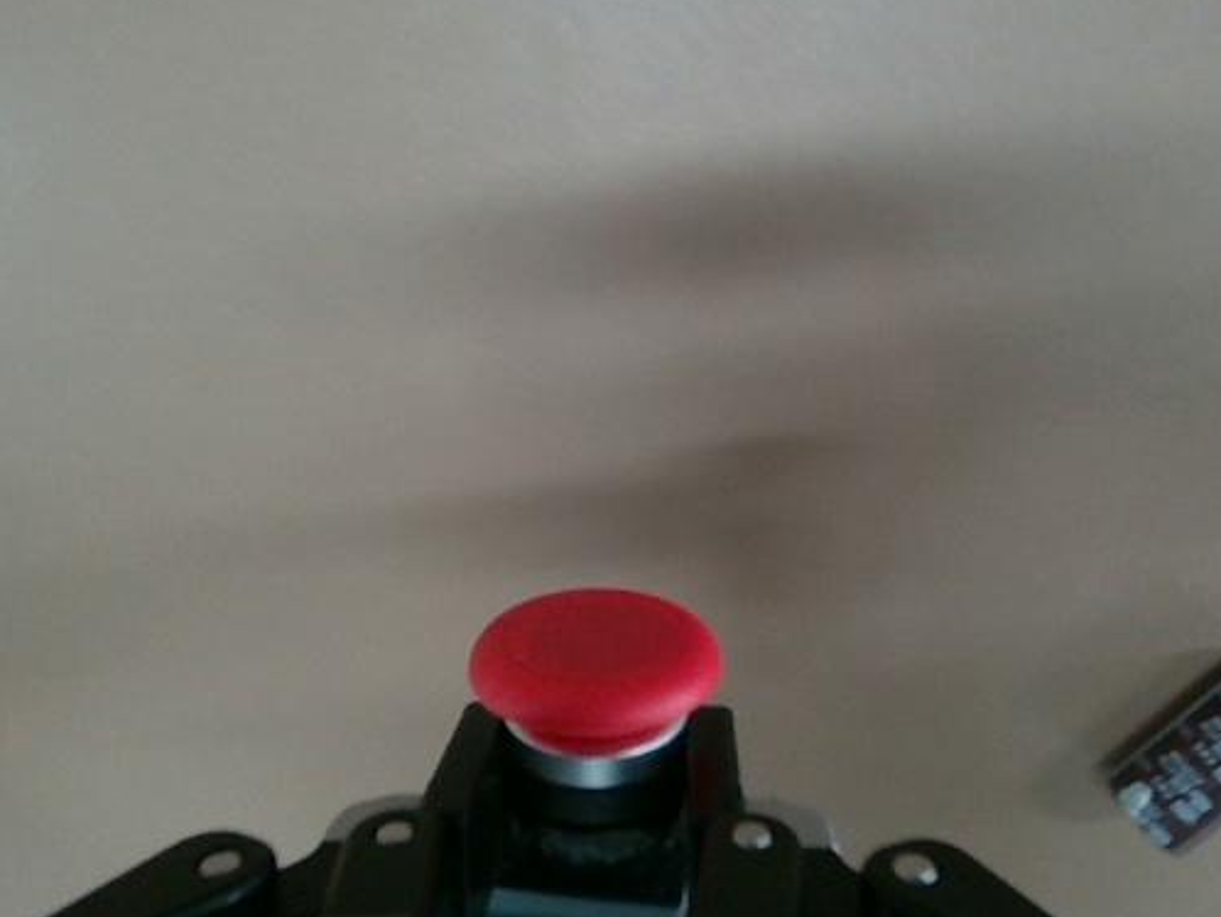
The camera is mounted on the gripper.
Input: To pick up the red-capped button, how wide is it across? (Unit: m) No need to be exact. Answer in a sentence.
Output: The red-capped button has a width of 0.04 meters.
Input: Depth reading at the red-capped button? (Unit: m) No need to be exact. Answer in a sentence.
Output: In camera coordinates, the red-capped button has a depth of 0.14 meters.
